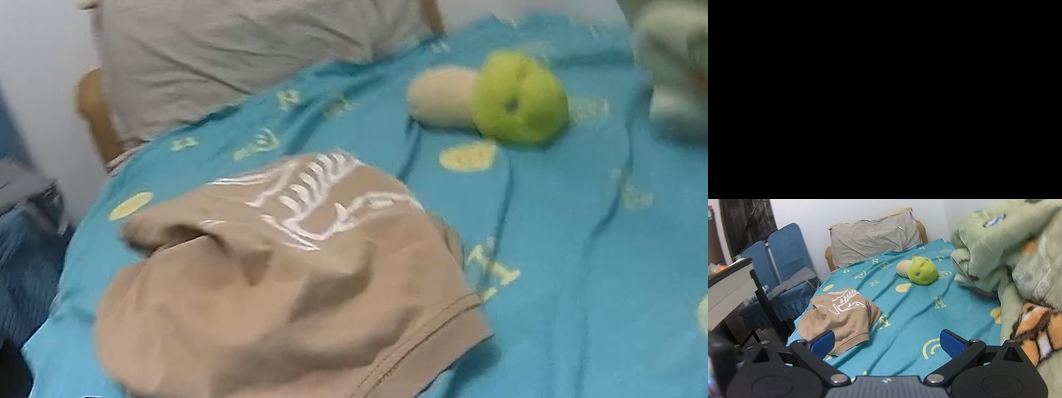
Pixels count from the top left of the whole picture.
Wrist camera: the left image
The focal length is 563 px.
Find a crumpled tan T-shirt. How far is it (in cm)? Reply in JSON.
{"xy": [291, 297], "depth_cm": 30.0}
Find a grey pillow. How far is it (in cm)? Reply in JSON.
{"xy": [254, 25], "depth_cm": 101.8}
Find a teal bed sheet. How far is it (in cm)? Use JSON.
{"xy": [608, 290], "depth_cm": 31.6}
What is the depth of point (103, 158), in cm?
116.8
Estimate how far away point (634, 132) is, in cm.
49.3
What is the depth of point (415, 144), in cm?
61.3
